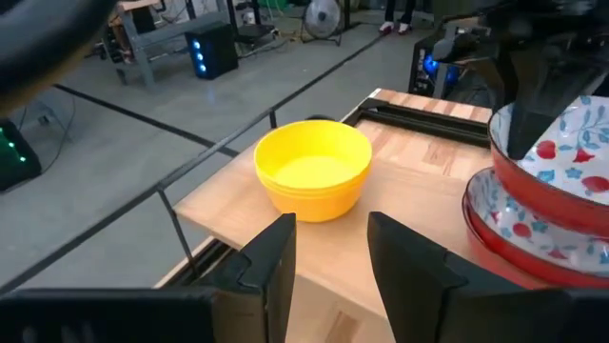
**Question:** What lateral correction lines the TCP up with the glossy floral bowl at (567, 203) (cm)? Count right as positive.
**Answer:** 13.2

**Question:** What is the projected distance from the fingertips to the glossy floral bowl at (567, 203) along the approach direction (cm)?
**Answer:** 5.4

